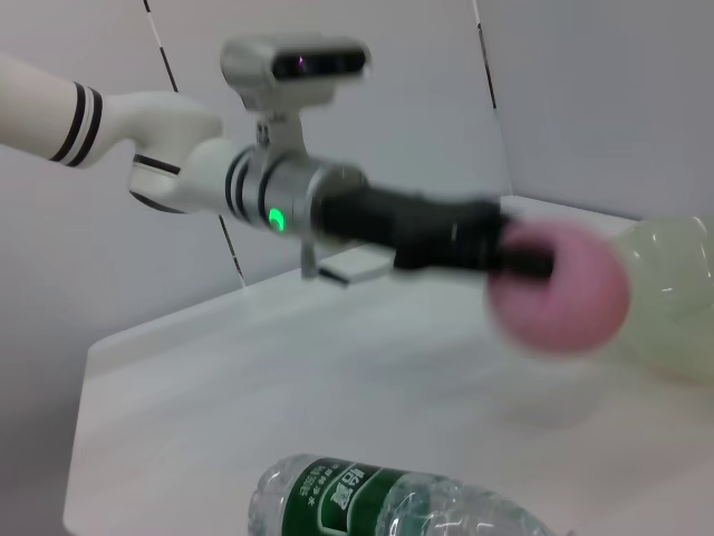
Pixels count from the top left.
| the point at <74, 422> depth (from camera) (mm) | 839 |
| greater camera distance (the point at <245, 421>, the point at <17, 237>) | point at <17, 237> |
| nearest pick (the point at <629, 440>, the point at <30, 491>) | point at <629, 440> |
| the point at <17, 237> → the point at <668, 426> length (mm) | 685 |
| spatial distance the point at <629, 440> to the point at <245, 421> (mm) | 287 |
